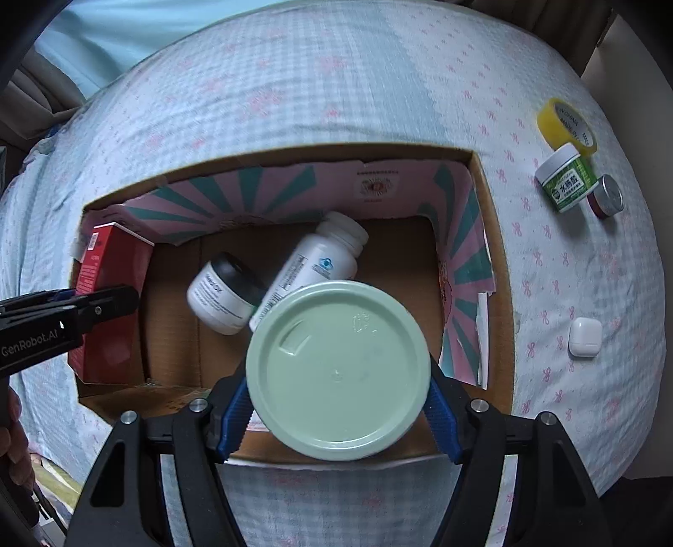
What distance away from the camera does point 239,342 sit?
0.206m

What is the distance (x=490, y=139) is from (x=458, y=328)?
0.710 feet

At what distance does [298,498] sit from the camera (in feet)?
0.602

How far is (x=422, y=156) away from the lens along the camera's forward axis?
12.7 cm

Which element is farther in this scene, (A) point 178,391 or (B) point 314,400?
(A) point 178,391

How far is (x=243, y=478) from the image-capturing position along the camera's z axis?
0.189 meters

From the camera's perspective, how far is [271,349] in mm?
90

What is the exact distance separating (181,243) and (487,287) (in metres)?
0.253

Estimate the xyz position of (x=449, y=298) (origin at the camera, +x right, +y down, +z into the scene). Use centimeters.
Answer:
(8.2, 0.8, 17.7)

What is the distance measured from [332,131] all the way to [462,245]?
171 millimetres

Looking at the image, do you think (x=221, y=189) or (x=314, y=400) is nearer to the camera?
(x=314, y=400)

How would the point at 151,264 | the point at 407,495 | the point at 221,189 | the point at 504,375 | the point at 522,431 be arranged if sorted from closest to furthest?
the point at 522,431 < the point at 504,375 < the point at 221,189 < the point at 407,495 < the point at 151,264

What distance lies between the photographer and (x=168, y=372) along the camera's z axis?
0.204m

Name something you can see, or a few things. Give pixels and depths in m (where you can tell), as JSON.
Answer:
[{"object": "little round tin", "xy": [608, 196]}, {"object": "light blue checked sheet", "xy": [337, 84], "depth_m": 0.230}, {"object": "pale green jar", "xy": [339, 370], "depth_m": 0.088}, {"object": "white pill bottle", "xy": [320, 261], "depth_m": 0.167}, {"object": "white lid", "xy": [556, 161]}, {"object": "black cap", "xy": [237, 276], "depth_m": 0.170}]

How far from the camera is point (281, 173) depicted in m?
0.139

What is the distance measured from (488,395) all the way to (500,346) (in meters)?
0.029

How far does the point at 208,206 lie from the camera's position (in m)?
0.169

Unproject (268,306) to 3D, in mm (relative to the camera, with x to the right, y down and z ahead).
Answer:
(-45, 12, 164)
